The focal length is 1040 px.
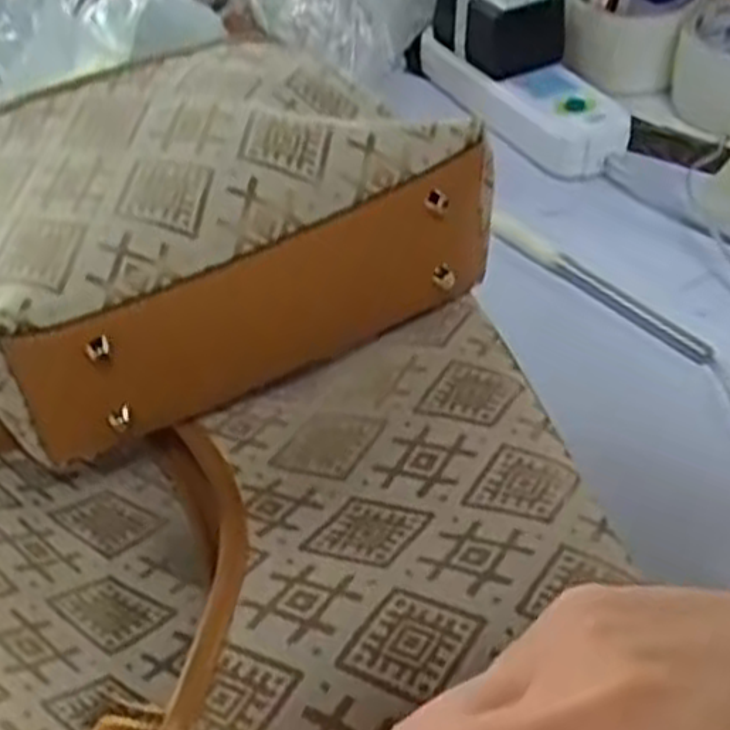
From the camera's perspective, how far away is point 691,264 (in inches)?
21.37

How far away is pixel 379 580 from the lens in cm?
31.8

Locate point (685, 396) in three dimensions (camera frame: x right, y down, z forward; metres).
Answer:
(0.149, 0.015, 0.491)

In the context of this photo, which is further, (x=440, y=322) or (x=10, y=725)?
(x=440, y=322)

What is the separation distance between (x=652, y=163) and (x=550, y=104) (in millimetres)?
68

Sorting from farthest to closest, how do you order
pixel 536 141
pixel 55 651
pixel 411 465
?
pixel 536 141 > pixel 411 465 > pixel 55 651

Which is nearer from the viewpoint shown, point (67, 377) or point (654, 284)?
point (67, 377)

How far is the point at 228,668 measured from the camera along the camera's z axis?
293 mm

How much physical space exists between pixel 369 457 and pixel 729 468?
0.19 meters

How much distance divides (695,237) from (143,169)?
1.034 feet

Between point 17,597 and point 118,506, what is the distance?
0.07 metres

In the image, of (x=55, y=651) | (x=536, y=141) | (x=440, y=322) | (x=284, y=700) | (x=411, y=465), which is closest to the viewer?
(x=284, y=700)

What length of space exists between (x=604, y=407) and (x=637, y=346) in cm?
3.4

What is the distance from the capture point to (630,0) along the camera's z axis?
2.131ft

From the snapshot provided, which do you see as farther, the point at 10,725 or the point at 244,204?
the point at 244,204

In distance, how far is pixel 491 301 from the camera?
1.835ft

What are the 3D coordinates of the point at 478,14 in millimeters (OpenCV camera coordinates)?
(68, -209, 630)

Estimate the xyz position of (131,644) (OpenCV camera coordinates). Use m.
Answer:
(-0.079, 0.094, 0.347)

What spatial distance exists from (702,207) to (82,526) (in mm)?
364

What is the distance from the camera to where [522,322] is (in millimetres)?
551

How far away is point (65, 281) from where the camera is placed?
336 mm

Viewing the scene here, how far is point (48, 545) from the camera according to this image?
1.204 feet

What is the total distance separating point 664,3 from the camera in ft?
2.08
